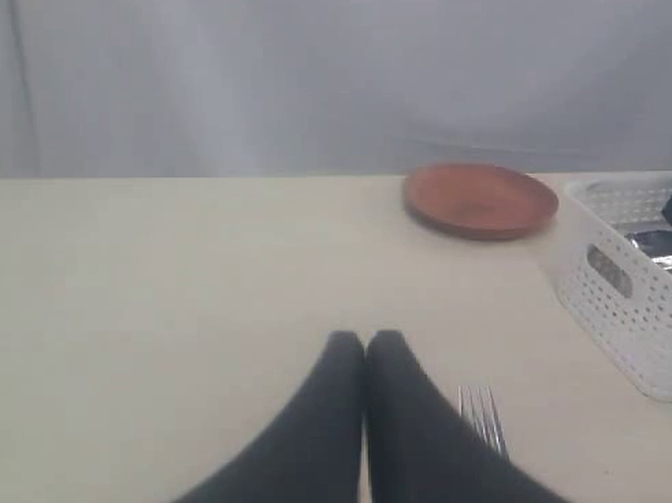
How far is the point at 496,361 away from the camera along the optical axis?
46.0 centimetres

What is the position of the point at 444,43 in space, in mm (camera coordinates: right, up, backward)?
(170, 329, -1039)

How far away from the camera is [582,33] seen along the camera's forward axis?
104.9 cm

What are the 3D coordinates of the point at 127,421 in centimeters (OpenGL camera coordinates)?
(-12.0, -9.8, -40.6)

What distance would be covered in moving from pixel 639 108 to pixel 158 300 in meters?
0.923

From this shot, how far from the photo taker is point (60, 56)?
3.135 ft

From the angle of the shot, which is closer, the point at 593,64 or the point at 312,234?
the point at 312,234

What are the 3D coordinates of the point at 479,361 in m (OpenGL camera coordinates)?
(0.098, -0.075, -0.460)

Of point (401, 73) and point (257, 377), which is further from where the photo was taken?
point (401, 73)

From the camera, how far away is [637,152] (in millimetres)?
1150

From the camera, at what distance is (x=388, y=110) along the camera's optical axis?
3.553ft

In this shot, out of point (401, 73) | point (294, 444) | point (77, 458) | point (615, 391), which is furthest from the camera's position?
point (401, 73)

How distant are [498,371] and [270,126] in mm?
709

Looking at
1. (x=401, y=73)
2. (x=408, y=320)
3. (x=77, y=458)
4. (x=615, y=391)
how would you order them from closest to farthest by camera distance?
(x=77, y=458) → (x=615, y=391) → (x=408, y=320) → (x=401, y=73)

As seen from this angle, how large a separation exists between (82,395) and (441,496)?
399 millimetres

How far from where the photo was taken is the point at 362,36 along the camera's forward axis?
101.8 centimetres

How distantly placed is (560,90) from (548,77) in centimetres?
3.4

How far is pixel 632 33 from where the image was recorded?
41.39 inches

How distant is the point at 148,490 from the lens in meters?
0.365

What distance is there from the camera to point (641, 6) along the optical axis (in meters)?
1.031

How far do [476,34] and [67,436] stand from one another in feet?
2.841

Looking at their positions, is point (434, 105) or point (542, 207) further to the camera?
point (434, 105)

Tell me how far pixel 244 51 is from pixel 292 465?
0.991 m
